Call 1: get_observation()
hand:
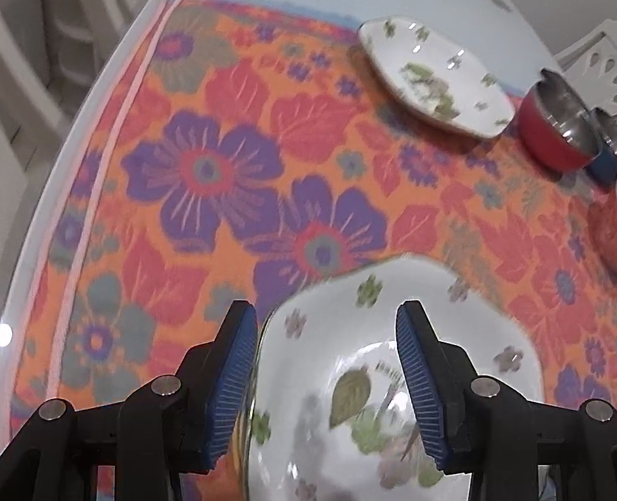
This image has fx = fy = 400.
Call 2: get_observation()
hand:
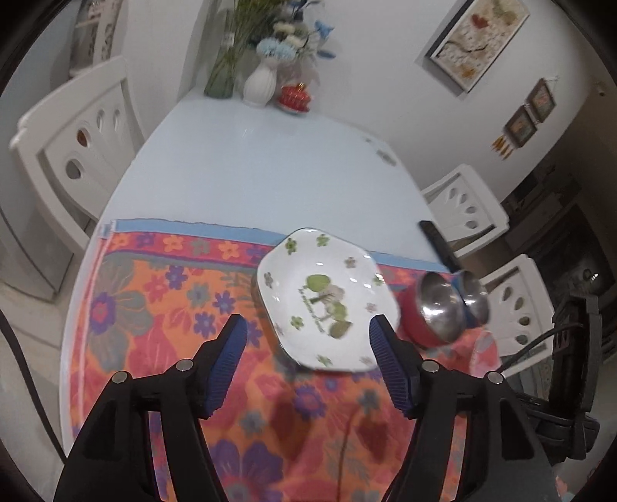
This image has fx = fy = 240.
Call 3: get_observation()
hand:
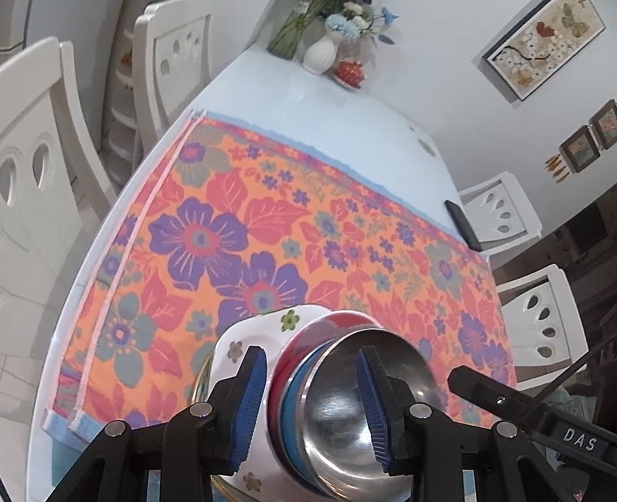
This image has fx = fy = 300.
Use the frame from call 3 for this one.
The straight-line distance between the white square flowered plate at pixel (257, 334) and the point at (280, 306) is 8 cm.
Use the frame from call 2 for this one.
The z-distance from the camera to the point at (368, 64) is 59 cm.
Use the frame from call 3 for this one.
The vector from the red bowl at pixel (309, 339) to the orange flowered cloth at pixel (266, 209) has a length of 23 cm.
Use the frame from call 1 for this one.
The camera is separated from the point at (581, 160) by 37 cm.
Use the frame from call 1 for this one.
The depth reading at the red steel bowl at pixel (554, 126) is 35 cm.
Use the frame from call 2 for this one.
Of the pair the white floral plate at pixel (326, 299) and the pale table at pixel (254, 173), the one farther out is the pale table.
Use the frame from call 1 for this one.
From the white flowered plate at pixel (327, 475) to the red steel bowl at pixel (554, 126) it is 40 cm.
